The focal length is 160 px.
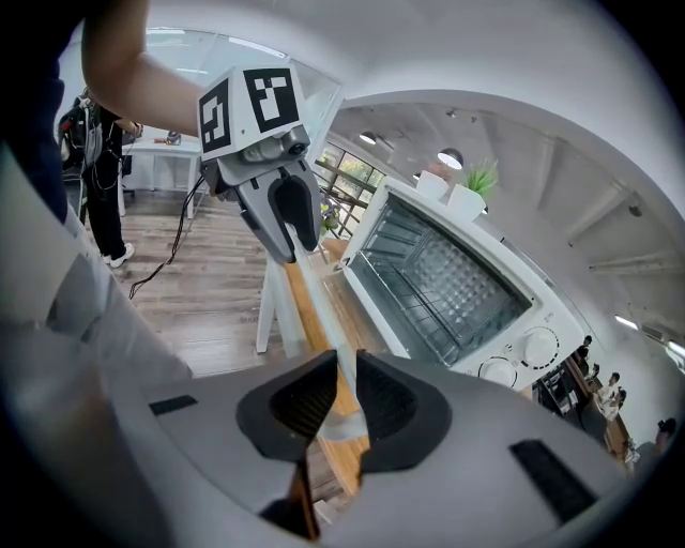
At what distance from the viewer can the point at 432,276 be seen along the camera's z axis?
0.468m

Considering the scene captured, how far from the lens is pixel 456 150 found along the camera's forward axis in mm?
2136

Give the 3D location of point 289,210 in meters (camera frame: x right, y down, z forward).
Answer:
(-0.078, -0.084, 0.202)

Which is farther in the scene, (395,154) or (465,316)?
(395,154)

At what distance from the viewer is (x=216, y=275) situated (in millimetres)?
1061

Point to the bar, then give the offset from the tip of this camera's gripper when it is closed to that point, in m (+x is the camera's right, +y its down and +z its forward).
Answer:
(317,289), offset (-0.022, -0.037, 0.043)

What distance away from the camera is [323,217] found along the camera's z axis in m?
0.420

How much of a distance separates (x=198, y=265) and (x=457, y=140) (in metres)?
5.411

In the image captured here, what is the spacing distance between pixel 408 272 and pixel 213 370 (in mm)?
1072

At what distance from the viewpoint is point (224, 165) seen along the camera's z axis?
0.098m

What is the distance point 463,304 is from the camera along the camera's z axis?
1.279 ft

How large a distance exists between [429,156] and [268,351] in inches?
238.73

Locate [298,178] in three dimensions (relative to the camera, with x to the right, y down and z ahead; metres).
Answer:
(-0.058, -0.110, 0.167)

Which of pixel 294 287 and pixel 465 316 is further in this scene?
pixel 465 316

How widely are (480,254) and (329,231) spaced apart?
0.369 metres

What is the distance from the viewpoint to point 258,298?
43.96 inches

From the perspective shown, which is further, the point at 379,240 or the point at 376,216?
the point at 379,240

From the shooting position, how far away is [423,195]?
0.807 feet
